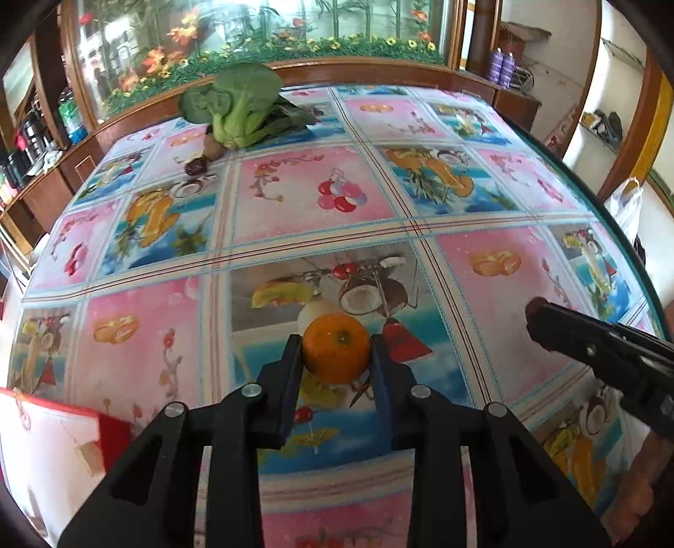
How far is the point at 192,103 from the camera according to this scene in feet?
0.673

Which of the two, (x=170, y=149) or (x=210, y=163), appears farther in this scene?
(x=170, y=149)

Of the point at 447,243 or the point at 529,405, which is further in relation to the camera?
the point at 447,243

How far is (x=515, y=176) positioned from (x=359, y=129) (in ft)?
0.658

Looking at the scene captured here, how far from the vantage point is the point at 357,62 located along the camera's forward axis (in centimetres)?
80.0

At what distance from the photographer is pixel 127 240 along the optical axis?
17.9 centimetres

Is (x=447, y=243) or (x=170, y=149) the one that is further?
(x=170, y=149)

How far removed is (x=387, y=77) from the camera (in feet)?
2.877

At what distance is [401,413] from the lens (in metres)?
0.070

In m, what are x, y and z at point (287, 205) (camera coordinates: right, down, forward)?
(-0.036, -0.056, 0.194)

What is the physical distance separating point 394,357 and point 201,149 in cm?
31.4

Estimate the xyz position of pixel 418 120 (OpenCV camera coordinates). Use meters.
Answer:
(0.120, -0.224, 0.307)

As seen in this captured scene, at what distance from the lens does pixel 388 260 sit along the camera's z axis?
0.163 metres

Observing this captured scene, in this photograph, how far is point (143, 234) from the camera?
18.2cm

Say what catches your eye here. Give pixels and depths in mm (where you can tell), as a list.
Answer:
- red-rimmed white tray (50, 439)
- round orange tangerine (336, 353): 106 mm

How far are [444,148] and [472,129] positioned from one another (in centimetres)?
12.1

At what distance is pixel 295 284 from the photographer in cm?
15.3

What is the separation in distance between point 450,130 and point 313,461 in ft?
1.305
